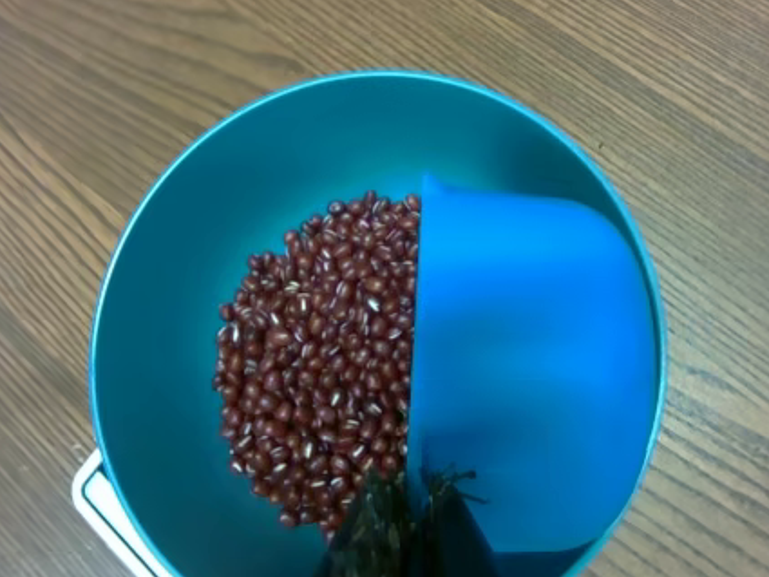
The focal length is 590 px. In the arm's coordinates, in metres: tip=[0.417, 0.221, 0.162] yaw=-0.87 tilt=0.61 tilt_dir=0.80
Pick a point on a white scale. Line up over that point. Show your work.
White scale: pixel (93, 491)
Going straight down, the gripper lands at: (451, 440)
Offset right in the picture ≈ -0.158 m
Offset up in the picture ≈ -0.023 m
Picture right, in the arm's axes = (cos(yaw), sin(yaw)) = (cos(-0.87), sin(-0.87)) = (0.645, -0.764)
Picture up, in the arm's axes = (-sin(yaw), cos(yaw)) = (0.764, 0.645)
Move = offset right × picture right + offset up × picture up = -0.158 × (0.645, -0.764) + (-0.023) × (0.764, 0.645) = (-0.119, 0.106) m
New position = tip + move = (0.417, 0.221) + (-0.119, 0.106) = (0.298, 0.327) m
Length of the move = √((-0.119)² + 0.106²) = 0.159 m
Lined up already (within 0.02 m)? 0.159 ≥ 0.02, so no
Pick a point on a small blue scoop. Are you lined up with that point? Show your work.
Small blue scoop: pixel (534, 355)
Going straight down, the gripper lands at: (451, 440)
Offset right in the picture ≈ 0.019 m
Offset up in the picture ≈ 0.026 m
Picture right, in the arm's axes = (cos(yaw), sin(yaw)) = (cos(-0.87), sin(-0.87)) = (0.645, -0.764)
Picture up, in the arm's axes = (-sin(yaw), cos(yaw)) = (0.764, 0.645)
Move = offset right × picture right + offset up × picture up = 0.019 × (0.645, -0.764) + 0.026 × (0.764, 0.645) = (0.032, 0.002) m
New position = tip + move = (0.417, 0.221) + (0.032, 0.002) = (0.449, 0.223) m
Length of the move = √(0.032² + 0.002²) = 0.032 m
Lined up (within 0.02 m)? 0.032 ≥ 0.02, so no
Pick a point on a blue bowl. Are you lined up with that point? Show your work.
Blue bowl: pixel (346, 134)
Going straight down, the gripper lands at: (451, 440)
Offset right in the picture ≈ -0.035 m
Offset up in the picture ≈ 0.109 m
Picture right, in the arm's axes = (cos(yaw), sin(yaw)) = (cos(-0.87), sin(-0.87)) = (0.645, -0.764)
Picture up, in the arm's axes = (-sin(yaw), cos(yaw)) = (0.764, 0.645)
Move = offset right × picture right + offset up × picture up = -0.035 × (0.645, -0.764) + 0.109 × (0.764, 0.645) = (0.061, 0.097) m
New position = tip + move = (0.417, 0.221) + (0.061, 0.097) = (0.478, 0.318) m
Length of the move = √(0.061² + 0.097²) = 0.115 m
Lined up (within 0.02 m)? 0.115 ≥ 0.02, so no
